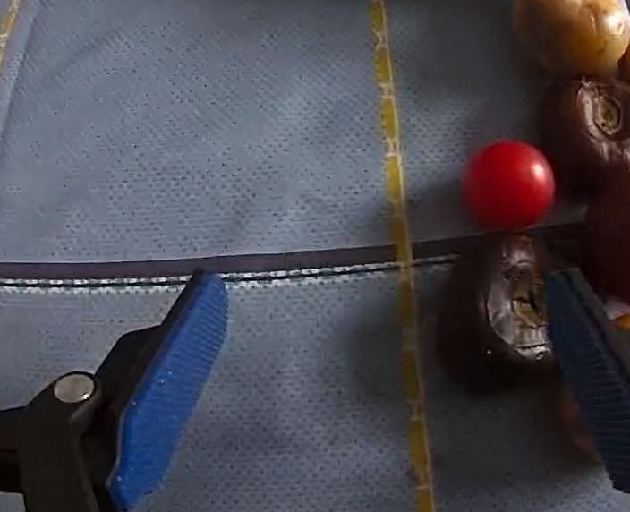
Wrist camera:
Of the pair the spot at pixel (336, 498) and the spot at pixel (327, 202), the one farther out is the spot at pixel (327, 202).
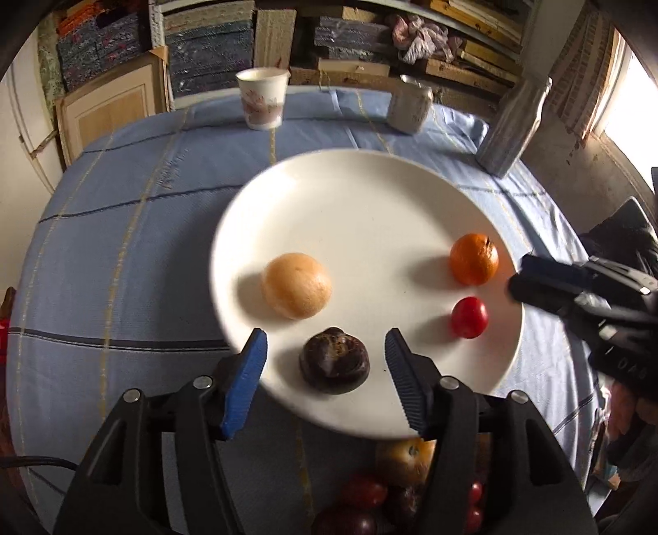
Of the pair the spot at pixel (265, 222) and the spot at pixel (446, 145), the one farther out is the spot at pixel (446, 145).
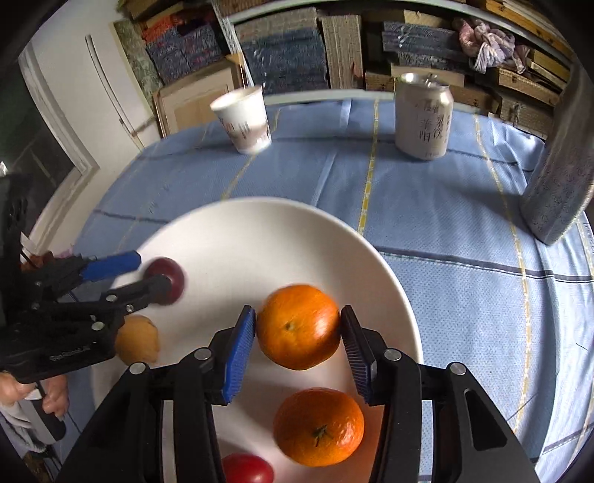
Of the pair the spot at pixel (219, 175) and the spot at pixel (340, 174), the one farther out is the spot at pixel (219, 175).
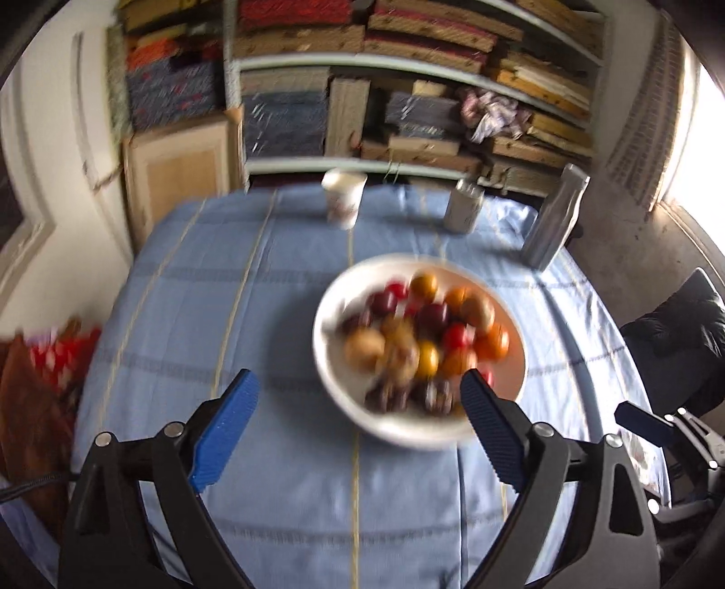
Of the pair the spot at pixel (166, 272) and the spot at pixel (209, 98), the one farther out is the spot at pixel (209, 98).
